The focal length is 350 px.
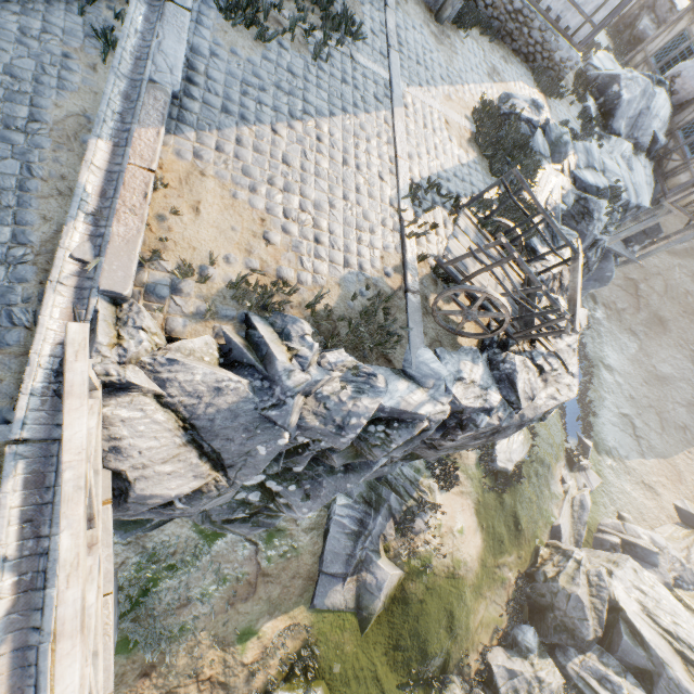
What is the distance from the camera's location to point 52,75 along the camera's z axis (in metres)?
4.86

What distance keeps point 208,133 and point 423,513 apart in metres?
13.1

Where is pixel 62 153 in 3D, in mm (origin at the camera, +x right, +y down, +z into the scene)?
(-3592, -2443, 4379)

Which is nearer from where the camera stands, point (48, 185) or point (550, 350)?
point (48, 185)

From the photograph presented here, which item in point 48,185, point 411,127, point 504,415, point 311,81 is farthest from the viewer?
point 411,127

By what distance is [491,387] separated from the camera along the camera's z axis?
5.75m

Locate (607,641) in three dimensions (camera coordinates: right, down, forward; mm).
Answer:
(11679, 13184, 15539)

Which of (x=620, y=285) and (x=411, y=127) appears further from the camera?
(x=620, y=285)

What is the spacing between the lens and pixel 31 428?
297 centimetres

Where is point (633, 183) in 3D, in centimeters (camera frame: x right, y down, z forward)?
(1046, -595, 1266)

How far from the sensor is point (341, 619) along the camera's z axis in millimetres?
10516

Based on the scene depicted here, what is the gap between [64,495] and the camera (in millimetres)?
2047

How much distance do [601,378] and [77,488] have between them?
107 feet

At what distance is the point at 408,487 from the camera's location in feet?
41.4

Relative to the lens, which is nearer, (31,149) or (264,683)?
(31,149)

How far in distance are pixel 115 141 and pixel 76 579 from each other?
453cm

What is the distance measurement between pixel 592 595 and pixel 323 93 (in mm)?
21429

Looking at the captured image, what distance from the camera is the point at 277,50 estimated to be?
5969 millimetres

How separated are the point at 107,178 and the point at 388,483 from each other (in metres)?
11.5

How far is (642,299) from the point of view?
3056cm

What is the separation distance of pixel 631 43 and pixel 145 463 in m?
29.3

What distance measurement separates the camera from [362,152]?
6293 mm

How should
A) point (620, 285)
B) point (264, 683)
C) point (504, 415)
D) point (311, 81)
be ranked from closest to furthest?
point (504, 415) < point (311, 81) < point (264, 683) < point (620, 285)
